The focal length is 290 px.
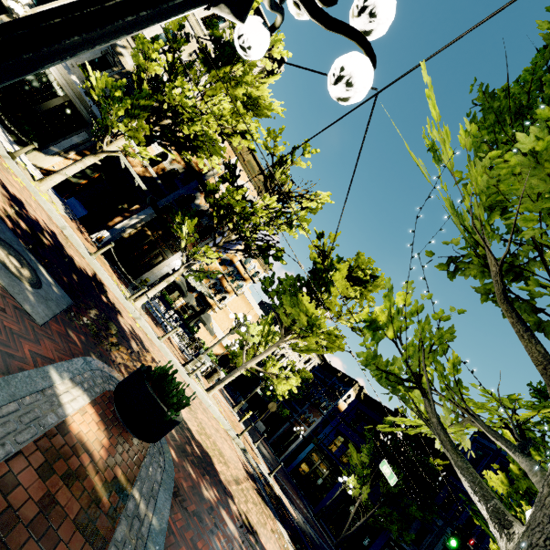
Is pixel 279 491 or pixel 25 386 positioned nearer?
pixel 25 386

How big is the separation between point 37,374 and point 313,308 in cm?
1047

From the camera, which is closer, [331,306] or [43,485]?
[43,485]

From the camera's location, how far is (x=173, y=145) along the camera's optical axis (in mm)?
12661

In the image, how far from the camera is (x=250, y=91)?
36.4 feet

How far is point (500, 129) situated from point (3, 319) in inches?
239

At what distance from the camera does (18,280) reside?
167 inches

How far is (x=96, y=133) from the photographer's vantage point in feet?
38.2

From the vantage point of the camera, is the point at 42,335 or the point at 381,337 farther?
the point at 42,335

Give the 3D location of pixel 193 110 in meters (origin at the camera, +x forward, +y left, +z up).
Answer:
(9.49, 2.69, 5.42)

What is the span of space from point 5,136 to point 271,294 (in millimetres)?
12578

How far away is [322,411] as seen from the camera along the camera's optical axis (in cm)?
3341

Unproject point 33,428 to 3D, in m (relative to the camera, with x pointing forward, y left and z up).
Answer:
(2.39, 2.00, -1.27)

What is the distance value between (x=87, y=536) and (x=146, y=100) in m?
11.9

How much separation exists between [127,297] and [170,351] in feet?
9.47

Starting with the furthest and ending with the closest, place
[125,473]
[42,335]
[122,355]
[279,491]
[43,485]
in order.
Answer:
[279,491] → [122,355] → [42,335] → [125,473] → [43,485]

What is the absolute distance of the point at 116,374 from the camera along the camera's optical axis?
15.9 ft

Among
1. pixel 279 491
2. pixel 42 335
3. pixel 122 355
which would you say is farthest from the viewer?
pixel 279 491

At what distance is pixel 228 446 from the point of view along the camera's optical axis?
1054cm

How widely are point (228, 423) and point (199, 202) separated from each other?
11338 mm

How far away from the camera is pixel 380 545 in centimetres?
2042

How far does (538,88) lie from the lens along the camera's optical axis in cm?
342

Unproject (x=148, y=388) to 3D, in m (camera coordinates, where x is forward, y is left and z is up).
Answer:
(3.94, 1.72, -1.53)
